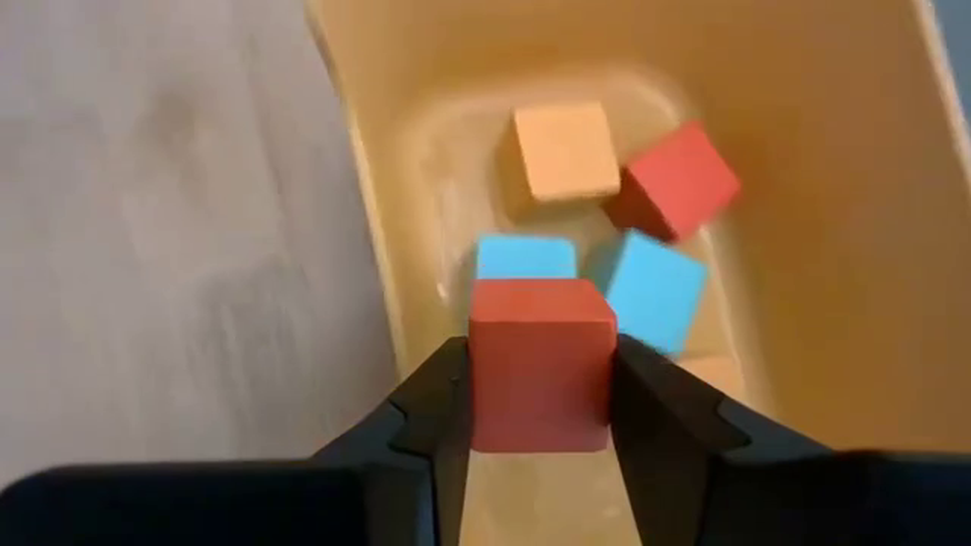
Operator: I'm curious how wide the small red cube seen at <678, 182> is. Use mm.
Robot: 38 mm.
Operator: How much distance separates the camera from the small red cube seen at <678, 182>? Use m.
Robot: 0.154 m.
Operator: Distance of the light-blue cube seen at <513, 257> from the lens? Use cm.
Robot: 14.1 cm.
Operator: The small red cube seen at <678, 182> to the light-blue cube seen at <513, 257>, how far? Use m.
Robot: 0.059 m.
